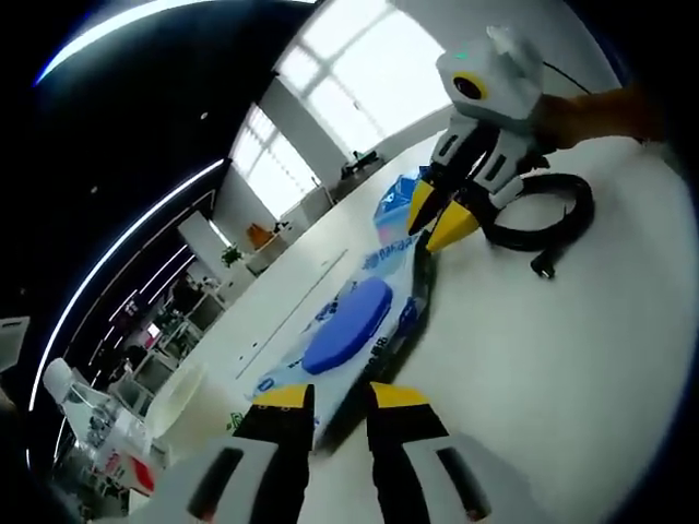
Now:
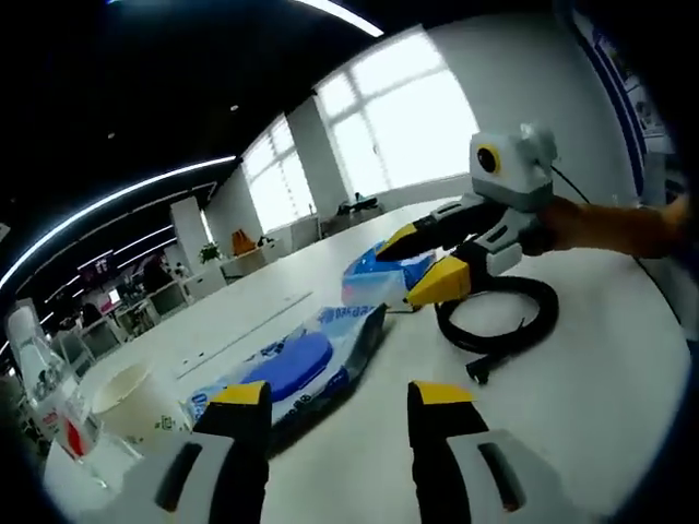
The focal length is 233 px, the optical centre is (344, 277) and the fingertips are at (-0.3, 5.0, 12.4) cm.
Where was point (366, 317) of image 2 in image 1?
[413, 246]
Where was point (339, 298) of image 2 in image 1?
[377, 242]
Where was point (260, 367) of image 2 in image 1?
[319, 333]
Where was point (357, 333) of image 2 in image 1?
[411, 263]
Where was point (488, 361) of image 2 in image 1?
[548, 255]
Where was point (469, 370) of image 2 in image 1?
[534, 268]
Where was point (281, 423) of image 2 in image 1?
[363, 376]
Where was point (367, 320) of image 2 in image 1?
[416, 250]
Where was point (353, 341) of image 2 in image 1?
[409, 271]
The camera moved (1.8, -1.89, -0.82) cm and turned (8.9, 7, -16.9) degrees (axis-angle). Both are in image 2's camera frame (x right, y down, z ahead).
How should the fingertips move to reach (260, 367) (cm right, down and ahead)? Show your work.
Match in image 1: (319, 333)
Lens distortion: small
Without the rotation = (319, 333) rotated by (-8.9, -7, 16.9) degrees = (266, 360)
Disparity in y = 360 - 367 = -7 px, too small to triangulate
Estimated depth ≈ 21.0 cm
Right of the camera ≈ -8.4 cm
Down from the camera ≈ 9.0 cm
From the fingertips = (right, down, depth) - fingertips = (-8.4, 9.0, 21.0) - (-0.3, 5.0, 12.4) = (-8.1, 4.0, 8.6) cm
Is that point where the fingertips would close? no
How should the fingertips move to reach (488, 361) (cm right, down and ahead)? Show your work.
Match in image 1: (548, 255)
Lens distortion: too large to triangulate
Estimated depth ≈ 13.3 cm
Right of the camera ≈ 10.1 cm
Down from the camera ≈ 5.9 cm
From the fingertips = (right, down, depth) - fingertips = (10.1, 5.9, 13.3) - (-0.3, 5.0, 12.4) = (10.4, 0.9, 0.9) cm
Is that point where the fingertips would close? no
